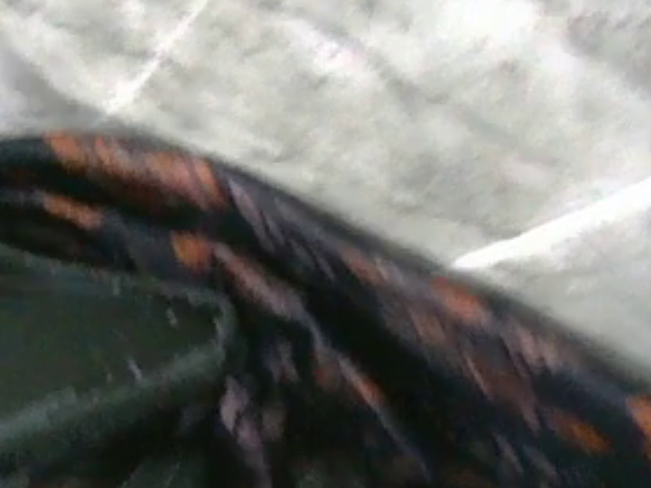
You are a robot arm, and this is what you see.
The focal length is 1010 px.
Seen from the camera, pixel x=229, y=370 lies at a depth of 128mm.
Along the camera's viewing axis, pixel x=254, y=45 is 120mm out.
Along the camera's viewing axis, pixel x=133, y=379 is 119mm out.
In the depth comparison of pixel x=587, y=198 and pixel x=184, y=356, the closer one is pixel x=587, y=198.
From the viewpoint of this photo, pixel x=396, y=338 is 121mm away.
